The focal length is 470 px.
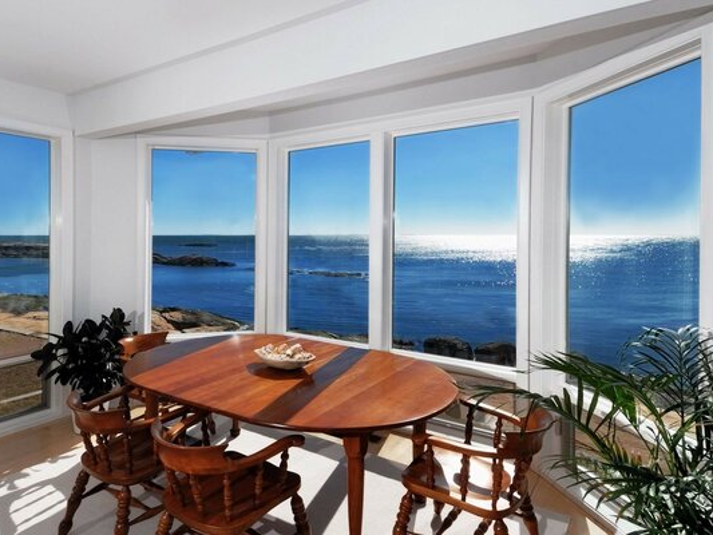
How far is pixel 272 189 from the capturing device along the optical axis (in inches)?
164

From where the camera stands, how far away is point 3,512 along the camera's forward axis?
2.49m

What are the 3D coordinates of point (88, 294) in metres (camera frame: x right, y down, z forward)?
(-2.35, 0.24, 4.05)

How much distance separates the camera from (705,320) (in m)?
1.99

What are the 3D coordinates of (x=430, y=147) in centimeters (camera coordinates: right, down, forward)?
(55, -90, 355)

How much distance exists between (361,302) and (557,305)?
150 centimetres

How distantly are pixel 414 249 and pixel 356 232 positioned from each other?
1.69 ft

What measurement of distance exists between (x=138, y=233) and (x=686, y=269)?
3.93 metres

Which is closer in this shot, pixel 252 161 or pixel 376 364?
pixel 376 364

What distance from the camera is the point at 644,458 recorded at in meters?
2.40

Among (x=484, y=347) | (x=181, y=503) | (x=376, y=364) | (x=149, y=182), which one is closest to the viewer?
(x=181, y=503)

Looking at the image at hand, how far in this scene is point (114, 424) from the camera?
198 cm

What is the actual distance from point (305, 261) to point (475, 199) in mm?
1563

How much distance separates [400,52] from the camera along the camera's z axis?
7.69 ft

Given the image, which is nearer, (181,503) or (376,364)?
(181,503)

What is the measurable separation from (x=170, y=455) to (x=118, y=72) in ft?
9.52

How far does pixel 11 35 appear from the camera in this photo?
2.75 metres

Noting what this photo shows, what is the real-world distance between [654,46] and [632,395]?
5.47ft

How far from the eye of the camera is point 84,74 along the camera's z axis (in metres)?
3.38

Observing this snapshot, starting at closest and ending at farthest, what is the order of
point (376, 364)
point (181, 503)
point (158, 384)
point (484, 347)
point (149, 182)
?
point (181, 503) < point (158, 384) < point (376, 364) < point (484, 347) < point (149, 182)

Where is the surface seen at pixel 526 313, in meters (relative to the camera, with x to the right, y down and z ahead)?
(1.09, 0.30, 3.06)

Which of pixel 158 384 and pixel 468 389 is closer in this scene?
pixel 158 384

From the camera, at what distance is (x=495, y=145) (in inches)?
130
